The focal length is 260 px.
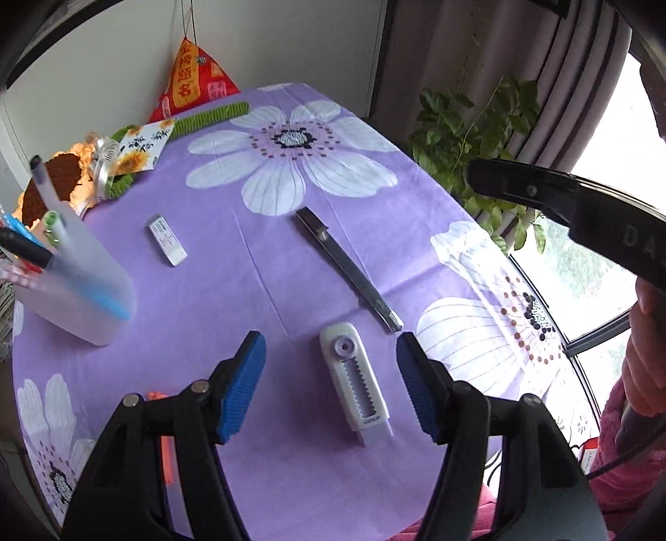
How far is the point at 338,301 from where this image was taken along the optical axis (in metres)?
0.179

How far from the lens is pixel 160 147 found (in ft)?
0.758

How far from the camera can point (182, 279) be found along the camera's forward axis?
0.581ft

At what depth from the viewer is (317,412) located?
140 mm

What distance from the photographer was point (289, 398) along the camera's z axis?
14.3 centimetres

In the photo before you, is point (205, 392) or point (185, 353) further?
point (185, 353)

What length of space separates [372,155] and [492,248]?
16.7 cm

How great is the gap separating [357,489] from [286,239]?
0.628ft

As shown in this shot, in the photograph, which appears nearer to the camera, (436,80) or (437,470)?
(437,470)

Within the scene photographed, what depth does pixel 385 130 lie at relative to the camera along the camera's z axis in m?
0.838

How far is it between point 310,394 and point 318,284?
0.256 ft

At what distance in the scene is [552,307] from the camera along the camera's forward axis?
0.759 m

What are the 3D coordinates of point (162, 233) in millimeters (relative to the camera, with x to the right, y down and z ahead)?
(-151, -34, 185)

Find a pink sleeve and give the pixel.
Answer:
(603, 496)

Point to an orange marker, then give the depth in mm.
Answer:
(167, 453), 108 mm

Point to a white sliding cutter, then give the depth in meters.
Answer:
(356, 383), 0.141 meters

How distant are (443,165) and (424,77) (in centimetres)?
36.6

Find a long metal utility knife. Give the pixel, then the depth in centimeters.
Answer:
(348,269), 18.8 centimeters

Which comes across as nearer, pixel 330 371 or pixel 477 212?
pixel 330 371

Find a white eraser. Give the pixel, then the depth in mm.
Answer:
[167, 240], 183 mm

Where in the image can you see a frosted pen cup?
(79,287)

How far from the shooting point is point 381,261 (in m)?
0.198

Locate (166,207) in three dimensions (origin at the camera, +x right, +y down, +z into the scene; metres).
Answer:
(-0.171, -0.065, 0.213)
